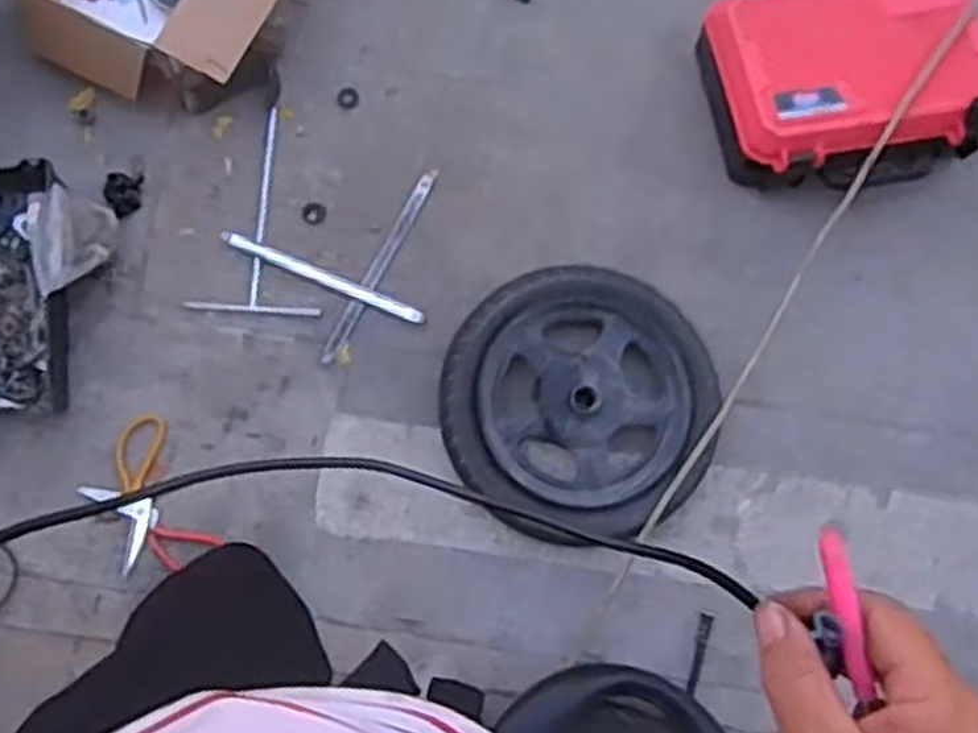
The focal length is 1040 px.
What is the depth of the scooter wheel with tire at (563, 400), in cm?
132.7
